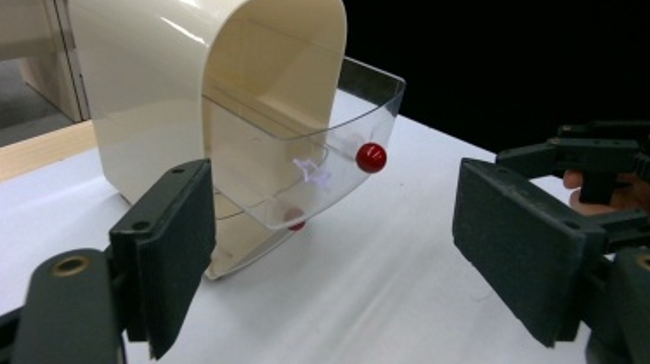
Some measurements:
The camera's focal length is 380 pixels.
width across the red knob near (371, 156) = 1.6 centimetres
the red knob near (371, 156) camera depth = 20.8 centimetres
